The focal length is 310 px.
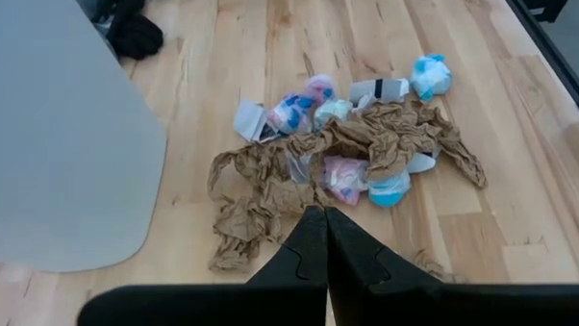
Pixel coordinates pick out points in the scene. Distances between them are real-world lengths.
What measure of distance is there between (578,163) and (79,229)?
47.7 centimetres

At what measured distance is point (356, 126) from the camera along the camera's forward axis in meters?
0.31

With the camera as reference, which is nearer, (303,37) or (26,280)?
(26,280)

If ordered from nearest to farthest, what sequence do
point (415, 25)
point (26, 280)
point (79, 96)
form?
point (79, 96), point (26, 280), point (415, 25)

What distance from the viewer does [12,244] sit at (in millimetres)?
237

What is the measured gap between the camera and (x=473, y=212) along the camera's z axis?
0.968 ft

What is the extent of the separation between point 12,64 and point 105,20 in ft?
1.37

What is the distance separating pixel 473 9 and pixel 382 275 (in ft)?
1.74

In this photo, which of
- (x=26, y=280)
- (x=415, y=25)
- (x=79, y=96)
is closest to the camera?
(x=79, y=96)

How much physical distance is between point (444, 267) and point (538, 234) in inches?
3.63

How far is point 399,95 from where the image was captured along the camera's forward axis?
1.203ft

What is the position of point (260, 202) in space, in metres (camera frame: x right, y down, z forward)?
(-0.031, 0.043, 0.337)

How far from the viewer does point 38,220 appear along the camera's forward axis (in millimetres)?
238

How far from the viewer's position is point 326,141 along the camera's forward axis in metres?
0.29

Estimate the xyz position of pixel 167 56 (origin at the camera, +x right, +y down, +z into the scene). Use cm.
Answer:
(-19.8, -17.4, 51.5)

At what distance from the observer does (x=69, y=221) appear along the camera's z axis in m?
0.26

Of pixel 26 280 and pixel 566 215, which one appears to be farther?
pixel 26 280

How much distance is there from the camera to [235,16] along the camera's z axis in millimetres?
542

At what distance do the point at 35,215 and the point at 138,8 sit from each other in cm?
49.8

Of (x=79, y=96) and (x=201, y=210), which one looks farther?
(x=201, y=210)

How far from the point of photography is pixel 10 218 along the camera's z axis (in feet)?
0.72

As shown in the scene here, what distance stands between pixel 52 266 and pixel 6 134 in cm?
15.6

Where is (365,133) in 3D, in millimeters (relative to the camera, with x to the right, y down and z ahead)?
(74, -29, 304)
